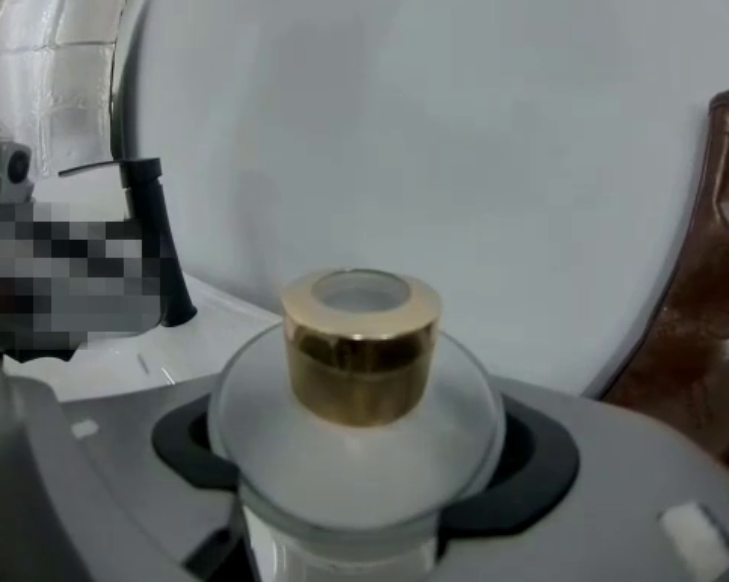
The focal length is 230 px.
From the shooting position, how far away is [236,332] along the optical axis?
0.663 feet

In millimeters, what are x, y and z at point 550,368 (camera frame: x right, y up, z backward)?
(128, -57, -132)

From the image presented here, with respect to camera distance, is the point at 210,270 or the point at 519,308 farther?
the point at 210,270

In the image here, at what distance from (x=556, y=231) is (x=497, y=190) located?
41 millimetres

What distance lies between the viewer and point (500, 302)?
0.440ft

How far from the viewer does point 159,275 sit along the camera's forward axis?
0.183 m

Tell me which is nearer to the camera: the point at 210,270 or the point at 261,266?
the point at 261,266

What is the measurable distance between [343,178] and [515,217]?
0.383 feet

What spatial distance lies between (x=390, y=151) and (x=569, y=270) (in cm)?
13.1

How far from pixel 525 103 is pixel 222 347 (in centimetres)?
28.2

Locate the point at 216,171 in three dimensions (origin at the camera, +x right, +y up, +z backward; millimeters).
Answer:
(-180, 141, -222)

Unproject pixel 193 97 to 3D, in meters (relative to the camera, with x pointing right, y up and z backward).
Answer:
(-0.234, 0.257, -0.196)

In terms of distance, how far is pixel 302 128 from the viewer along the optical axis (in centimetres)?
15.0

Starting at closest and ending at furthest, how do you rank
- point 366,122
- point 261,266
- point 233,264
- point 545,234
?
point 545,234, point 366,122, point 261,266, point 233,264

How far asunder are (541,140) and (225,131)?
0.288 metres

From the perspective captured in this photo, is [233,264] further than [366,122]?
Yes

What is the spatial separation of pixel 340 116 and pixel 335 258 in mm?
109

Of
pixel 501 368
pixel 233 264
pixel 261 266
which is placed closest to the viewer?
pixel 501 368

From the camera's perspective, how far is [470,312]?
0.147 m

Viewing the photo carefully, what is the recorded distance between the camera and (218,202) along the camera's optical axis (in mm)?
239

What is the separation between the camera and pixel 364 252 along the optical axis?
0.168 meters

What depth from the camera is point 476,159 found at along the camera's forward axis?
10.8 centimetres

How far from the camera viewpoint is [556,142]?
3.31 inches
